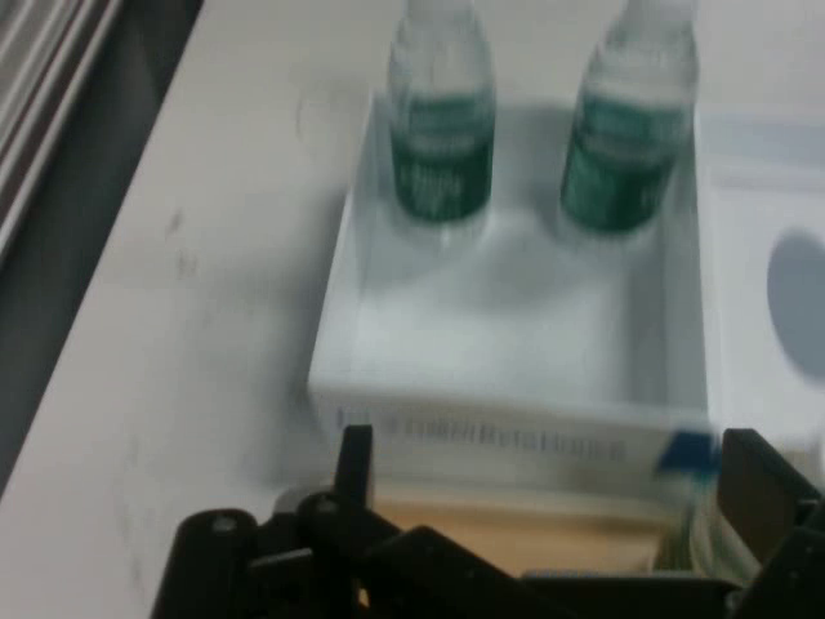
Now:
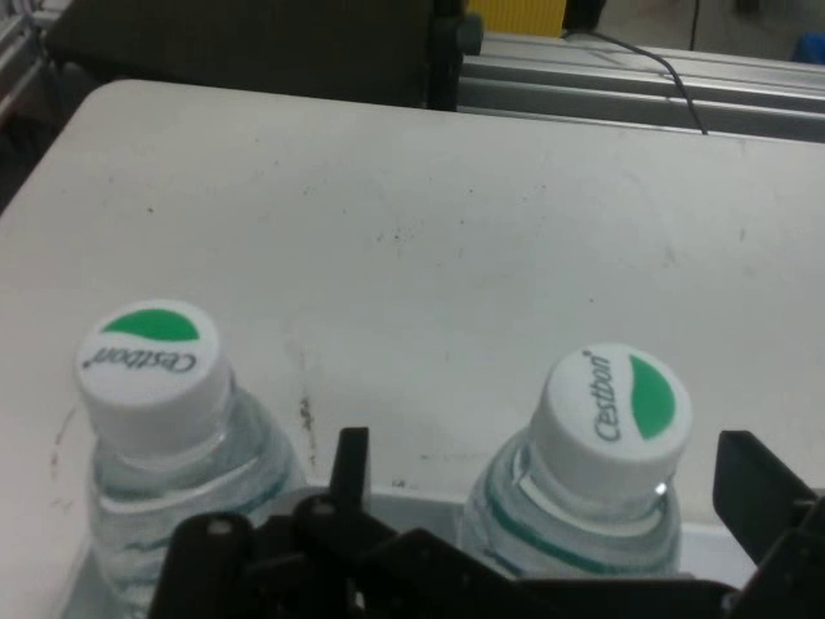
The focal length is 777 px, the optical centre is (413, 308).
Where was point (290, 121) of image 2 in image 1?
out of view
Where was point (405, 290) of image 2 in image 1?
[513, 19]
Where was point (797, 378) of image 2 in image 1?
[795, 64]
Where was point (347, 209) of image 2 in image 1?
out of view
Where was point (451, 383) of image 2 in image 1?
[551, 78]
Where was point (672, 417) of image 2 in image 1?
out of view
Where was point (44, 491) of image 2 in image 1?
[296, 148]
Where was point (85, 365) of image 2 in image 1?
out of view
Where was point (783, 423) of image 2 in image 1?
[781, 91]
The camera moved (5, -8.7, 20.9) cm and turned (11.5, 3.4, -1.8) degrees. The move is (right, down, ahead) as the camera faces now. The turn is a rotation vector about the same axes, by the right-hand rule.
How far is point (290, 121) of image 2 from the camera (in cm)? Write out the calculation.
In image 1: out of view, so can't triangulate
Estimated depth ≈ 54.3 cm
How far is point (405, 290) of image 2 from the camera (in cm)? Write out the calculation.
In image 1: (513, 19)
Lens distortion: small
Corrected for the turn = (513, 19) rotated by (-11.5, -3.4, 1.8) degrees = (469, 190)
Parallax in y = 190 − 290 = -100 px
Pixels from centre = 190 − 308 = -118 px
Depth = (focal length × move down − pixels from centre × move ahead) ÷ parallax = (777 × (-8.7) − (-118) × 20.9) ÷ (-100) = (-6759.9 − (-2466.2)) ÷ (-100) = -4293.7 ÷ (-100) = 42.9 cm
